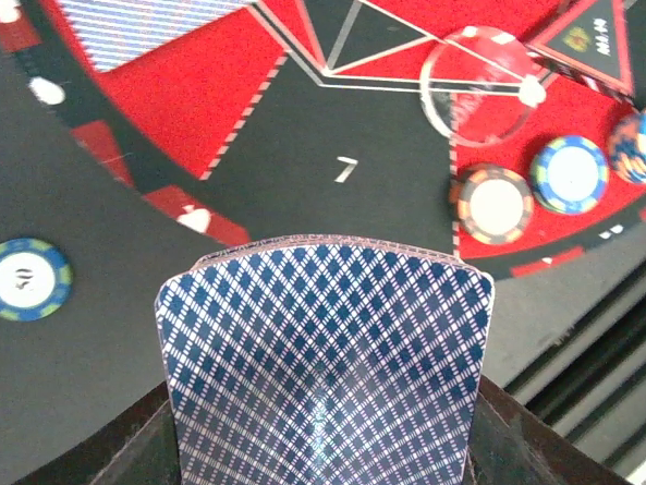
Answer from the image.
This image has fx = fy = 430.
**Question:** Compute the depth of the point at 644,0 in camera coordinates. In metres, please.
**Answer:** 0.234m.

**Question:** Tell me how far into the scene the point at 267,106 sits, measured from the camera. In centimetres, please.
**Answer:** 21.4cm.

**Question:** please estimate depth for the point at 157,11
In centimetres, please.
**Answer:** 20.3cm.

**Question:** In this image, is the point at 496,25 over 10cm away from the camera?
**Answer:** Yes.

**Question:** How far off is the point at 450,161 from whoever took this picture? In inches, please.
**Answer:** 8.9in.

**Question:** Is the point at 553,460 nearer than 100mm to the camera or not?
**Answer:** Yes.

